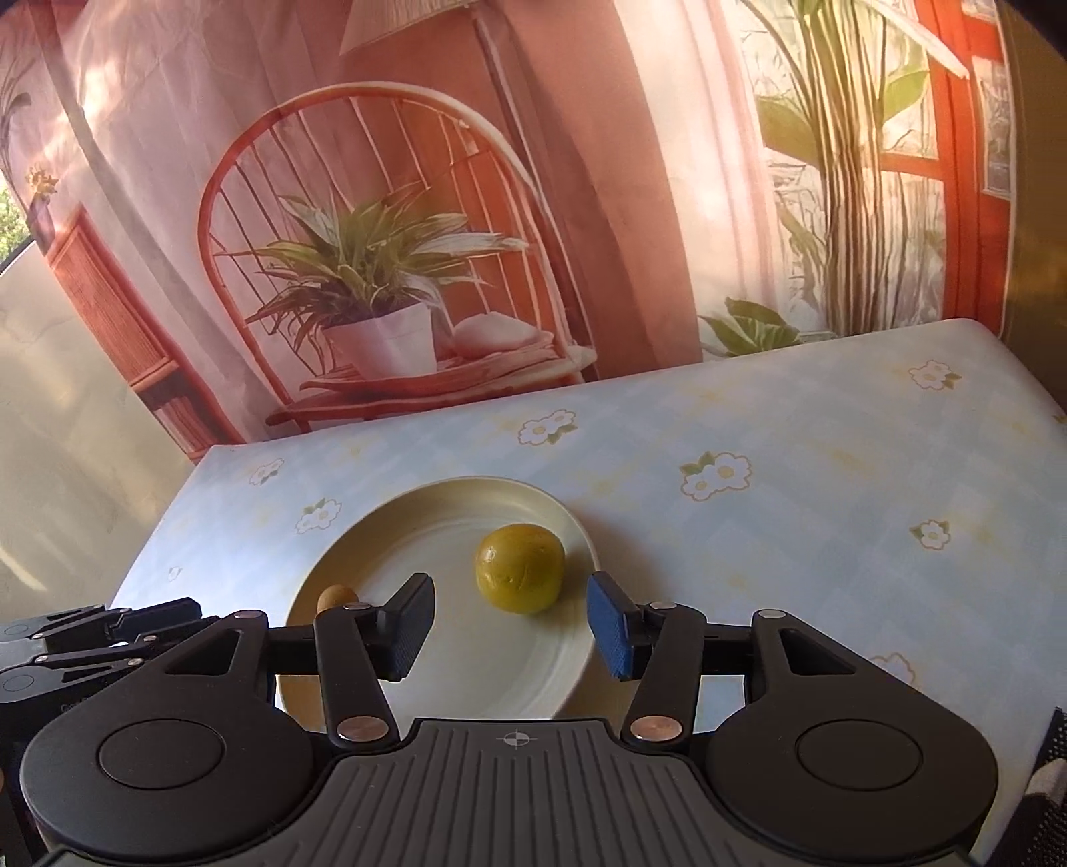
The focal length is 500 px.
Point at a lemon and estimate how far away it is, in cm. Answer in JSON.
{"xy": [520, 558], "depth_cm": 23.6}
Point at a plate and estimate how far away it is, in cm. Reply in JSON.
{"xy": [487, 663], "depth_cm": 24.5}
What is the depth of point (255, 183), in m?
0.399
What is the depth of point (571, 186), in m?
0.381
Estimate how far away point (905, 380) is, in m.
0.273
